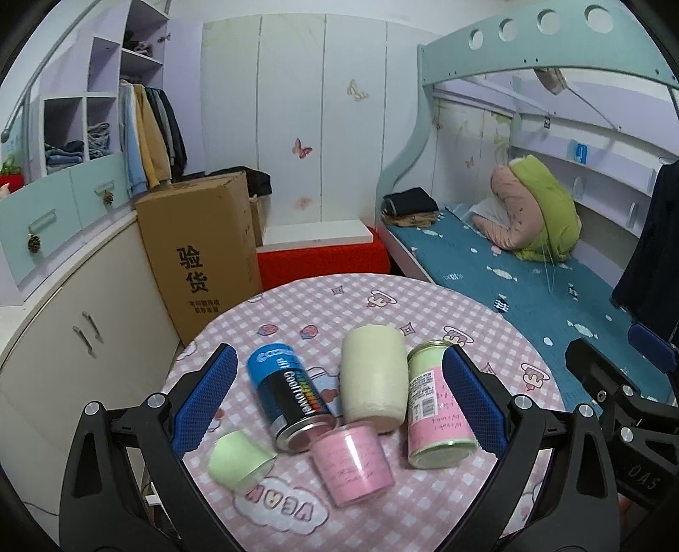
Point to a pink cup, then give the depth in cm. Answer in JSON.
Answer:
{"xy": [352, 465], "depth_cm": 16.9}

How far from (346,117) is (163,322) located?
4.946 feet

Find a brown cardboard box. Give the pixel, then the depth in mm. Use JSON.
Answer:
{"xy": [199, 251], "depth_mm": 919}

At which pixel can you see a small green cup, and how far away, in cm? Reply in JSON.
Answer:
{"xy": [239, 460], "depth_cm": 16.7}

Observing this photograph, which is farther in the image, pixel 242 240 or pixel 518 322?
pixel 242 240

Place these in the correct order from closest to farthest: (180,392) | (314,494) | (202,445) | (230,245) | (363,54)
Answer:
(180,392) → (314,494) → (202,445) → (230,245) → (363,54)

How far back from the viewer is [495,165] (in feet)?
5.476

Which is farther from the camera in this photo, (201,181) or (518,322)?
(201,181)

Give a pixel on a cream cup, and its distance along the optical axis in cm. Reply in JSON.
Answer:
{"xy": [374, 375], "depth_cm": 23.9}

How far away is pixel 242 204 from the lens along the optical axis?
1014 millimetres

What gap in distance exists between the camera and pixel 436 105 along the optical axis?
1392 mm

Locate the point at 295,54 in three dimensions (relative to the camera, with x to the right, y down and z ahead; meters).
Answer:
(-0.262, -1.285, 1.117)

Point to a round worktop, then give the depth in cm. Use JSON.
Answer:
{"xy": [424, 306], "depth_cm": 43.7}

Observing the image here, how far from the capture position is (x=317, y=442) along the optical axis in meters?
0.189

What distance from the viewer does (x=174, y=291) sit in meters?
0.990

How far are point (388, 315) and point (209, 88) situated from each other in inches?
63.09

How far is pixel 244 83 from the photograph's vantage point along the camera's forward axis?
115.5cm

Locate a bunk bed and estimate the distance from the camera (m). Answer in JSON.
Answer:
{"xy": [530, 271], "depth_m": 1.066}

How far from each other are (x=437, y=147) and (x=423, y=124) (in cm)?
19.9

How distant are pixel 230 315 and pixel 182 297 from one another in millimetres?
790

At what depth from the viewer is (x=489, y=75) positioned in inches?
49.85

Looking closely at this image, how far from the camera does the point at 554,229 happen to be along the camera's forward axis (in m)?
1.036

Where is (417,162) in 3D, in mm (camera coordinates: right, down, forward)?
(522, -746, 1589)
